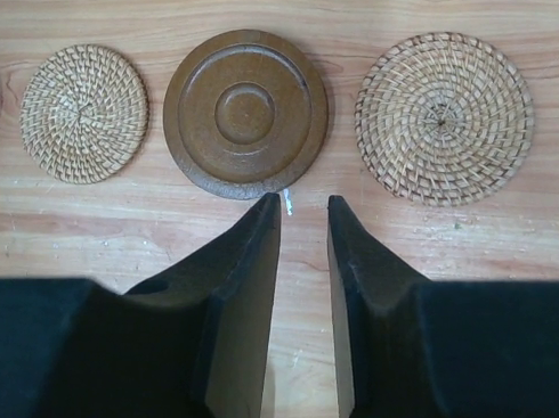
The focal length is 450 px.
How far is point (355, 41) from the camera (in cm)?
28.6
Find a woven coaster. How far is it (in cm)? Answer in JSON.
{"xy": [445, 105], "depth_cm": 27.0}
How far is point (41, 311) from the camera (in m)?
0.032
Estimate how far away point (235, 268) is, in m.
0.085
